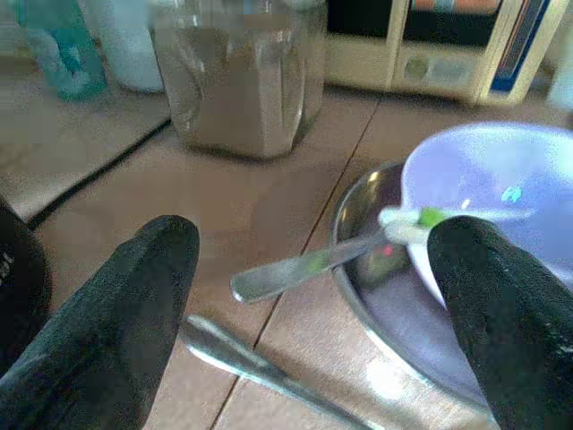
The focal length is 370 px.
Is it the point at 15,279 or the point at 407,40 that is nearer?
the point at 15,279

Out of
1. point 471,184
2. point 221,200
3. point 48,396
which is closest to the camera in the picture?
point 48,396

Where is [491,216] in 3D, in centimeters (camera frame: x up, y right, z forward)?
(-0.1, 13.0, 22.7)

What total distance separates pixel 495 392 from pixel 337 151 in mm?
257

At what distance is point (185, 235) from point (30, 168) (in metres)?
0.29

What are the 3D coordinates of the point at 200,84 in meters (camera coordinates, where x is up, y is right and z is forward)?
(0.097, -0.066, 0.267)

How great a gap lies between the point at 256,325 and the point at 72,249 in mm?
139

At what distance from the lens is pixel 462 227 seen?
89 mm

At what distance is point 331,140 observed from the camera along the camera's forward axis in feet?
1.06

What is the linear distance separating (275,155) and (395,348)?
0.569 feet

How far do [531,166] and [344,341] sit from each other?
0.537 ft

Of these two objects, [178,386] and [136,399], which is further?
[178,386]

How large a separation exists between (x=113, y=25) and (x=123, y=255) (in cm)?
39.0

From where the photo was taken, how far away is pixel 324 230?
0.25m

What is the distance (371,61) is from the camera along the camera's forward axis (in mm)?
344

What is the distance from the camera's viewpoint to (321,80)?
0.32 metres

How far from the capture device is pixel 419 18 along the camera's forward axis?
30.6 cm

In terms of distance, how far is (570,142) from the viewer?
0.21m

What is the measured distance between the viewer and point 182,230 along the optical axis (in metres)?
0.09

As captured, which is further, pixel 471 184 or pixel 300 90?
pixel 300 90

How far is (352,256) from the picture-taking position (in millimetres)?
188

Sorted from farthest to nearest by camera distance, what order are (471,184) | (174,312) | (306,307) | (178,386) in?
(471,184)
(306,307)
(178,386)
(174,312)

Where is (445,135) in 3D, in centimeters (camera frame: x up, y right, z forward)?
(4.6, 9.1, 20.7)
